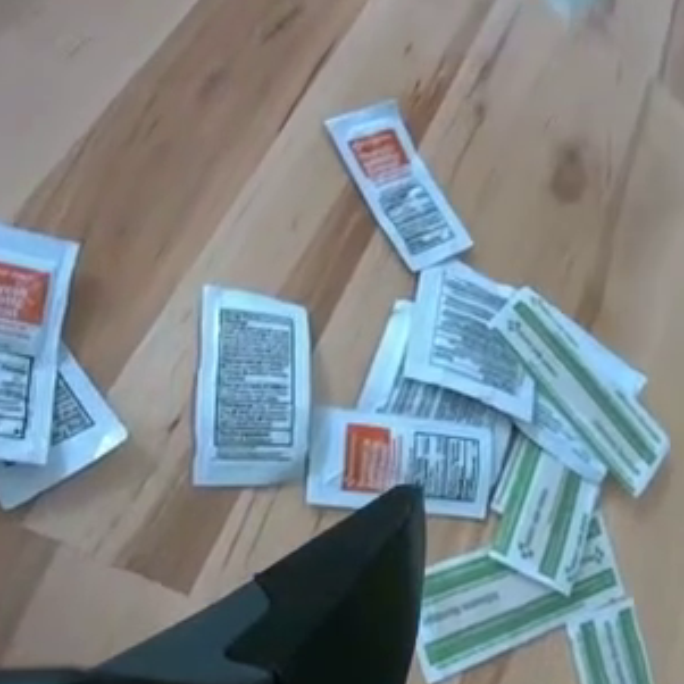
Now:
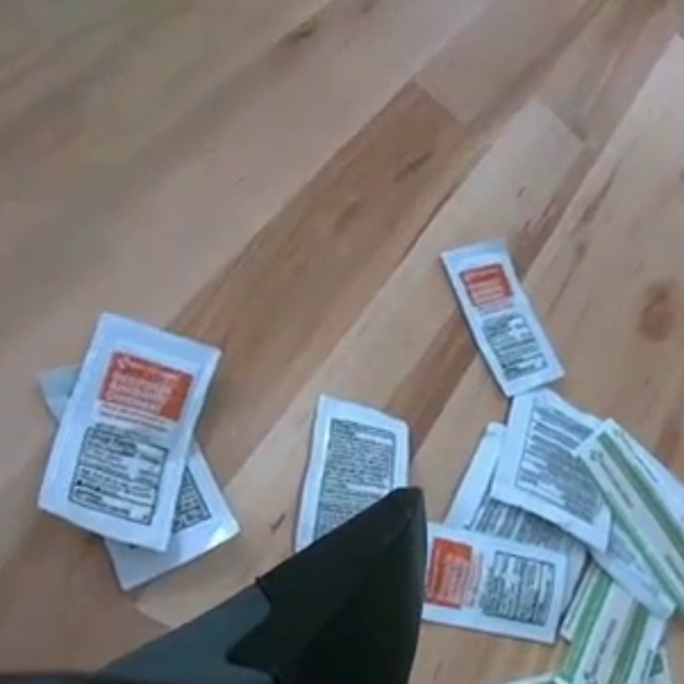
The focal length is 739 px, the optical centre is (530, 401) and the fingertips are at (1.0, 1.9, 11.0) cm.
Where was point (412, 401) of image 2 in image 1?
[308, 283]
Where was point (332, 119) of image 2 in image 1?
out of view
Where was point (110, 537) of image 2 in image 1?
out of view
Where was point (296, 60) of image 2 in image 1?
out of view
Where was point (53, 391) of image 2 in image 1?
out of view
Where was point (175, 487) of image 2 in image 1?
[48, 396]
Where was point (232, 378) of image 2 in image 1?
[99, 273]
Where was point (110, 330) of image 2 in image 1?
out of view
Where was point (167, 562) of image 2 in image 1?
[51, 476]
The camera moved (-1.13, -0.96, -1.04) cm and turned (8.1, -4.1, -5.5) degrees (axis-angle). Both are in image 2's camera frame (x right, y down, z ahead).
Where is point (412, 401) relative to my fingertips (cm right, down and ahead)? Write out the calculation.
Same point in image 1: (308, 283)
Lens distortion: small
With the camera's turn undone = (308, 283) rotated by (-8.1, 4.1, 5.5) degrees = (374, 372)
Disparity in x = 374 - 412 = -38 px
Pixels from centre = 374 - 530 = -156 px
Depth = (focal length * move right - pixels from centre * move ahead) / disparity = (739 * (-1.13) - (-156) * (-1.04)) / (-38) = (-835.07 - 162.24) / (-38) = -997.31 / (-38) = 26.2 cm
Right of the camera = (x - centre x) * depth / focal length = (412 - 530) * 26.2 / 739 = -4.2 cm
Down from the camera = (y - centre y) * depth / focal length = (401 - 401) * 26.2 / 739 = 0.0 cm
From the fingertips = (right, down, depth) - fingertips = (-4.2, 0.0, 26.2) - (1.0, 1.9, 11.0) = (-5.2, -1.9, 15.2) cm
Would the fingertips close on that exact spot? no
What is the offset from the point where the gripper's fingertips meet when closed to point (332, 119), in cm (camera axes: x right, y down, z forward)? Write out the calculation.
Same point in image 1: out of view, so can't triangulate
Depth: about 28.4 cm
Right of the camera = (x - centre x) * depth / focal length = (332 - 530) * 28.4 / 739 = -7.6 cm
Down from the camera = (y - centre y) * depth / focal length = (119 - 401) * 28.4 / 739 = -10.8 cm
From the fingertips = (right, down, depth) - fingertips = (-7.6, -10.8, 28.4) - (1.0, 1.9, 11.0) = (-8.6, -12.7, 17.4) cm
Would the fingertips close on that exact spot? no
